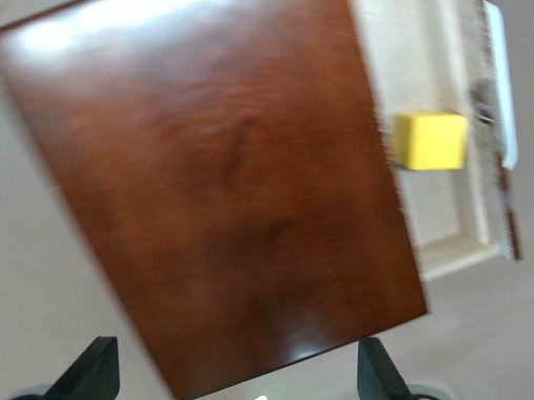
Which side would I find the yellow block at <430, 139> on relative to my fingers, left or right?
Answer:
right
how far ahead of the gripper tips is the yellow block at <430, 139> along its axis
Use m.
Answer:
about 0.333 m
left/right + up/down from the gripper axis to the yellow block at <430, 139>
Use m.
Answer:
right by 0.209 m and up by 0.105 m
